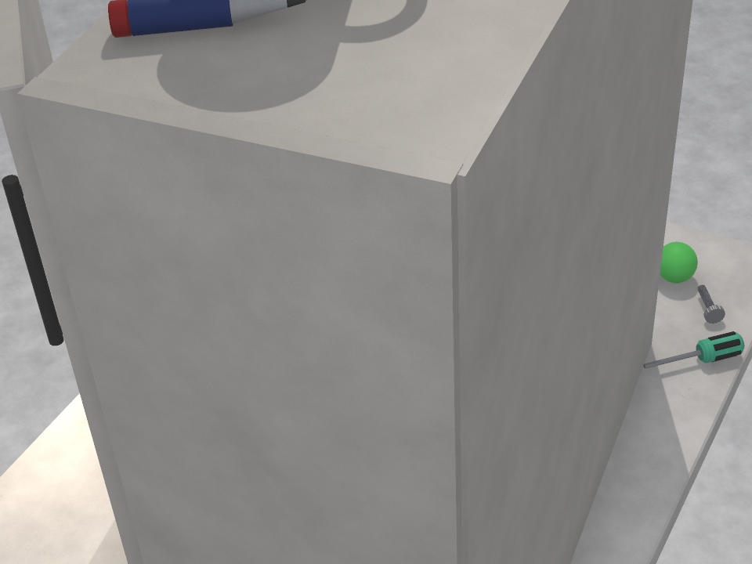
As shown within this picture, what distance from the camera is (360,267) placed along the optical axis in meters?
0.581

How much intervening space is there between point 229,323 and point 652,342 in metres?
0.684

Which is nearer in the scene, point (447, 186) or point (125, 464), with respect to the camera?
point (447, 186)

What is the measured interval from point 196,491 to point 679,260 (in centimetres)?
66.9

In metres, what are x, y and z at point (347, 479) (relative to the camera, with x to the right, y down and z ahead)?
(-0.015, 0.101, 0.684)

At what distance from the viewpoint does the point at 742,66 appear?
3.090 metres

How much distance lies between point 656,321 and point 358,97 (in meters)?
0.742

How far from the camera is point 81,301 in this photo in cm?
67.6

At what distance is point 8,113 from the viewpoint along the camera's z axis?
0.609 meters

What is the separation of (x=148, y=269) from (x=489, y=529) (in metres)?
0.242

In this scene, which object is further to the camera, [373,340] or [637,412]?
[637,412]

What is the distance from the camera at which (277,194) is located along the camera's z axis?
1.877 feet

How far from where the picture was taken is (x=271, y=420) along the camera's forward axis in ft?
2.221

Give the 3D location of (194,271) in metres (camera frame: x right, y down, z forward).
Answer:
(-0.085, -0.005, 0.626)

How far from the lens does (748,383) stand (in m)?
2.340

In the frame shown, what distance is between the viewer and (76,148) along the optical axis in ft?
1.981

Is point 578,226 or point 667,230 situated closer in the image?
point 578,226

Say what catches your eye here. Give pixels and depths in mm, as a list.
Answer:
- ball (677, 262): 1274 mm
- bolt (711, 309): 1244 mm
